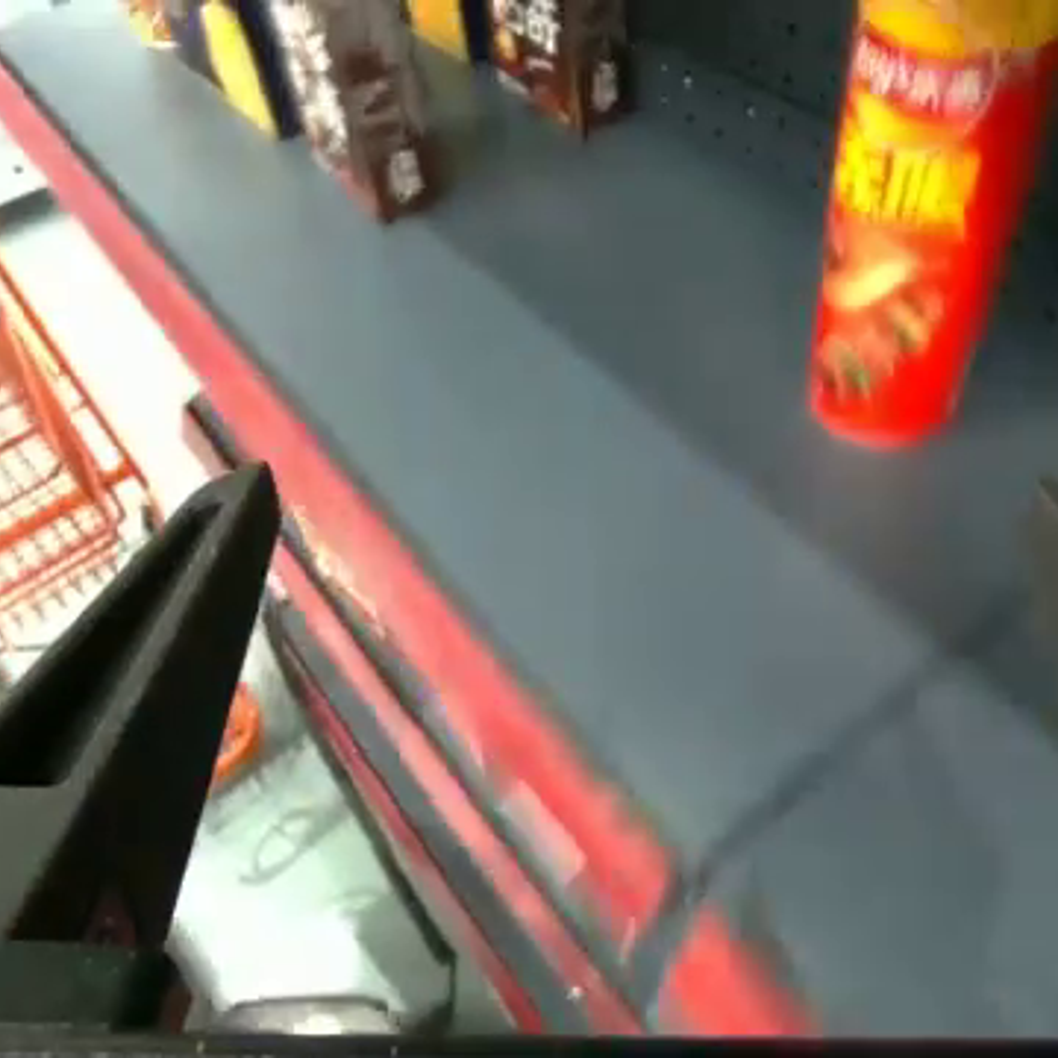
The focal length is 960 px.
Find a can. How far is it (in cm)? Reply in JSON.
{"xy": [956, 60], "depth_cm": 29.6}
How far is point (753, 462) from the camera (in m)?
0.41
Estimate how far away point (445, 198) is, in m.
0.54
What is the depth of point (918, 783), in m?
0.32
